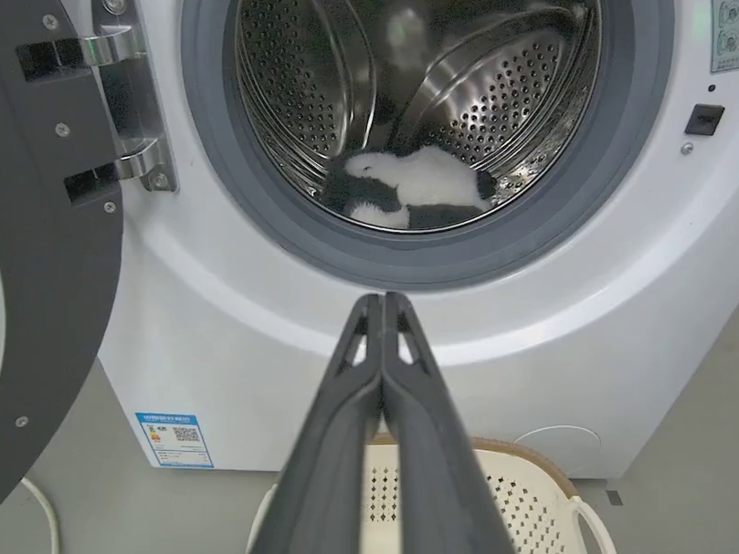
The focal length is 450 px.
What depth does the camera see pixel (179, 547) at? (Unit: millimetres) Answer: Maybe 528 millimetres.
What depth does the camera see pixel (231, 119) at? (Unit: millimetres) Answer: Maybe 339 millimetres.
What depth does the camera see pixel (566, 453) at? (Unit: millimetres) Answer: Maybe 529 millimetres.
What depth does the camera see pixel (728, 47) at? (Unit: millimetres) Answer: Maybe 286 millimetres.
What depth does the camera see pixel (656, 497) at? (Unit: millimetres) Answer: Maybe 575 millimetres.
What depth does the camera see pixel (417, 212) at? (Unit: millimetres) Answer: Maybe 460 millimetres.
